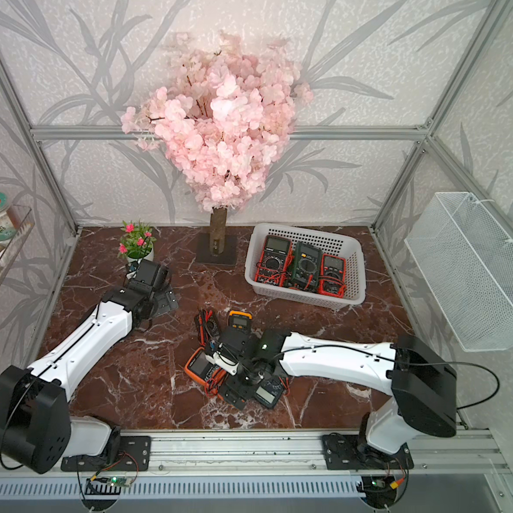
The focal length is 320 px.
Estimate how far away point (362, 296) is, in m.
0.915
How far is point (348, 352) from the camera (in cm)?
50.2
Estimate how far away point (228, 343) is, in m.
0.637
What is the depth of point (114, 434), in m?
0.665
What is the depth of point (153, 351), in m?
0.917
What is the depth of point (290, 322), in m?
0.977
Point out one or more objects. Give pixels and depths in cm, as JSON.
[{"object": "red ANENG DT9205A multimeter", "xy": [274, 266], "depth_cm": 100.3}]
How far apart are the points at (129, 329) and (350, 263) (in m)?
0.765
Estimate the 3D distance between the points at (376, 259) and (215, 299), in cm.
60.3
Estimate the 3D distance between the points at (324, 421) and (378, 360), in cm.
42.2
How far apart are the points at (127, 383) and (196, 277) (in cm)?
39.2
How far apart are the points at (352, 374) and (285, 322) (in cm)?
48.2
